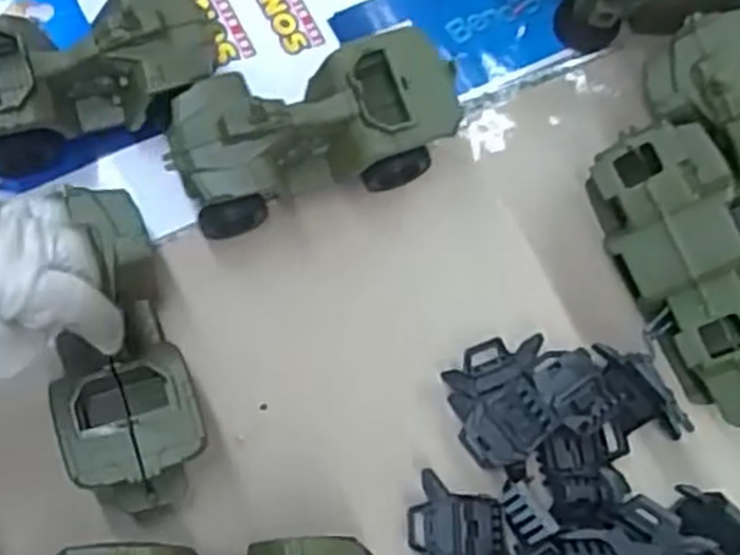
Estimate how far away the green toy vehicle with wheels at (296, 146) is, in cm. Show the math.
Opposite edges: (170, 165), (456, 78)
True size ≈ 19.1 cm
Size in pixels = √((456 - 170)² + (165 - 78)²) = 299 px
Focal length ≈ 850 px
Distance = focal length × true size / size in pixels = 850 × 19.1 / 299 = 54.3 cm
